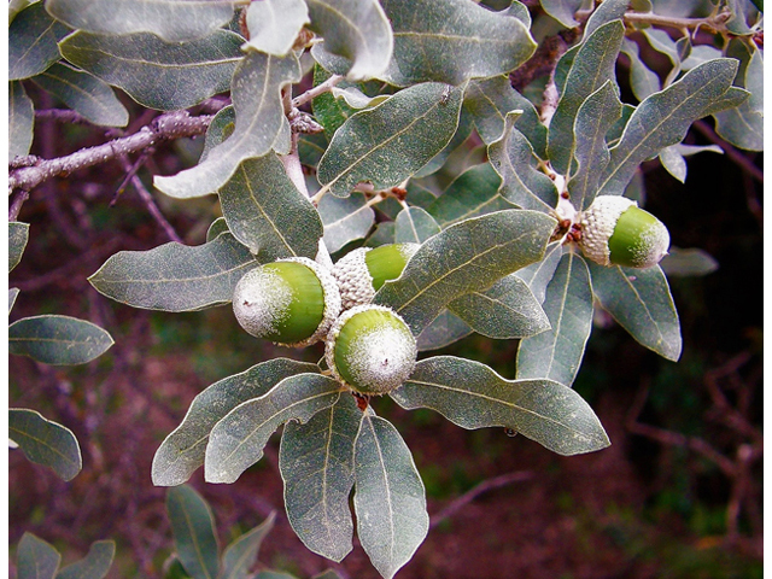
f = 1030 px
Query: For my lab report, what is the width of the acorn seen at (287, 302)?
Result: 1.3 cm.
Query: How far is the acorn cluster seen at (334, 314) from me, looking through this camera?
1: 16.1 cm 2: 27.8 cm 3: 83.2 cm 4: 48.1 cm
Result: 1
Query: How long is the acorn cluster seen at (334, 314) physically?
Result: 2.8 cm.
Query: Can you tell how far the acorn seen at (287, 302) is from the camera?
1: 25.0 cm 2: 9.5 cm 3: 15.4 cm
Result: 3
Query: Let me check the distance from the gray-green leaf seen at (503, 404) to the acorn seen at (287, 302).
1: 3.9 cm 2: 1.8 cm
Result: 1
